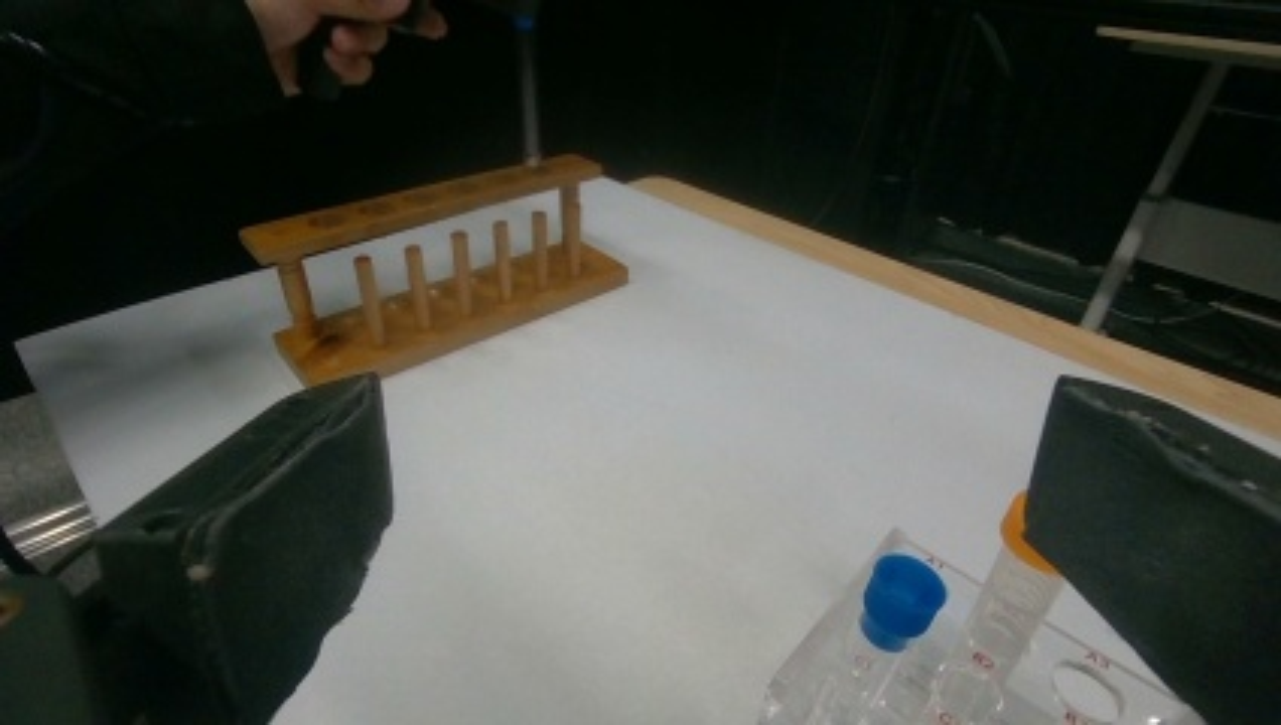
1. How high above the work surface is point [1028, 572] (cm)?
Its height is 10.6 centimetres.
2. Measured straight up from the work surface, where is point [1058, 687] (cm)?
It's 7.1 centimetres up.
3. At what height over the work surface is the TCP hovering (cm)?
The drop is 17.1 centimetres.
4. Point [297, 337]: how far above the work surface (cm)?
It's 1.6 centimetres up.
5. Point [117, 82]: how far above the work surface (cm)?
It's 16.0 centimetres up.
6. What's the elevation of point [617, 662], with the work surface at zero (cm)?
It's 0.0 centimetres up.
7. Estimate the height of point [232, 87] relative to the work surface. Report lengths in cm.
It's 15.4 centimetres up.
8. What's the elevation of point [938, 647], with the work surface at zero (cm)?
It's 7.0 centimetres up.
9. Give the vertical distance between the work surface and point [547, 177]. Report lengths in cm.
Its height is 8.6 centimetres.
